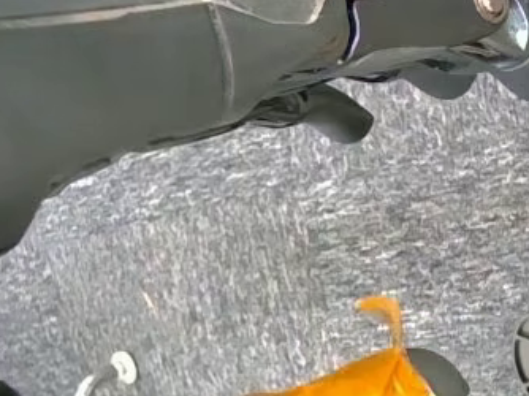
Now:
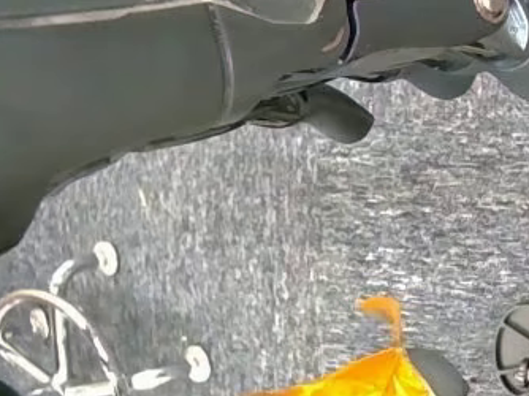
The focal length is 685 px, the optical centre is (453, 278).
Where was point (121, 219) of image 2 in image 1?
[131, 326]
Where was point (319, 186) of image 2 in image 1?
[312, 246]
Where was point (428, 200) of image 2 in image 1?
[418, 234]
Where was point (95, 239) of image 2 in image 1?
[111, 351]
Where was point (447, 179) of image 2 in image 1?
[432, 210]
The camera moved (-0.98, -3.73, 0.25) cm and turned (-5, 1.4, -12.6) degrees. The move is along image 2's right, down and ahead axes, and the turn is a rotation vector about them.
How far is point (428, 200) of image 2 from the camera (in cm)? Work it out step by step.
In image 1: (418, 234)
Lens distortion: small
Without the rotation = (418, 234) rotated by (5, -1.4, 12.6) degrees = (418, 165)
Parallax in y = 165 - 200 = -35 px
Pixels from centre = 165 - 278 = -113 px
Depth = (focal length × move down - pixels from centre × move ahead) / parallax = (685 × (-3.73) - (-113) × 0.25) / (-35) = (-2555.05 - (-28.25)) / (-35) = -2526.8 / (-35) = 72.2 cm
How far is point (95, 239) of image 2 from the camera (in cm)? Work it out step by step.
In image 1: (111, 351)
Lens distortion: small
Without the rotation = (111, 351) rotated by (5, -1.4, 12.6) degrees = (89, 213)
Parallax in y = 213 - 239 = -26 px
Pixels from centre = 213 - 278 = -65 px
Depth = (focal length × move down - pixels from centre × move ahead) / parallax = (685 × (-3.73) - (-65) × 0.25) / (-26) = (-2555.05 - (-16.25)) / (-26) = -2538.8 / (-26) = 97.6 cm
